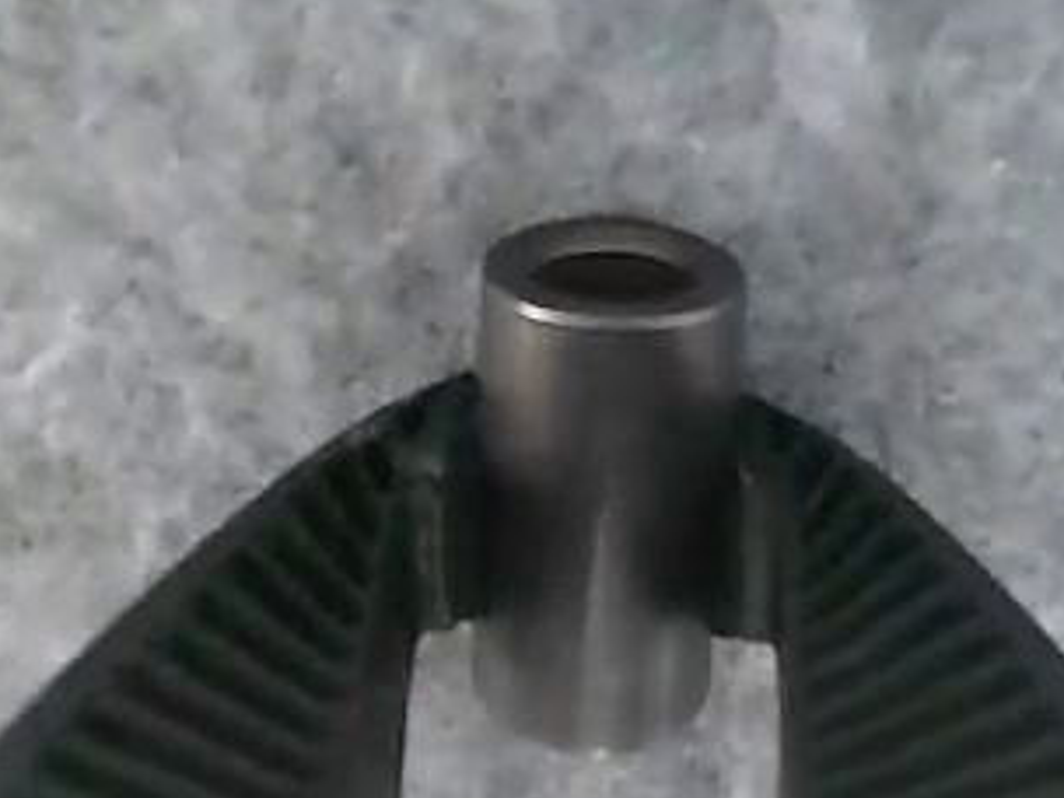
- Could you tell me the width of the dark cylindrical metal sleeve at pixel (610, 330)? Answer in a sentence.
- A grasp on the dark cylindrical metal sleeve at pixel (610, 330) requires a jaw opening of about 0.016 metres.
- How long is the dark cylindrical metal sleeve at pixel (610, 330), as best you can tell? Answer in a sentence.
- The real-world length of the dark cylindrical metal sleeve at pixel (610, 330) comes to approximately 0.038 metres.
